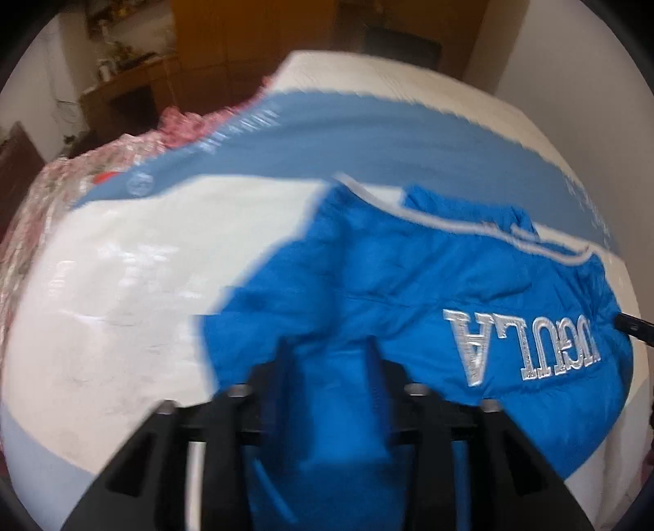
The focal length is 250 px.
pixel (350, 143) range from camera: 0.29 m
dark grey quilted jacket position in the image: can't see any dark grey quilted jacket
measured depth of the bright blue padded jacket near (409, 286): 0.16 m
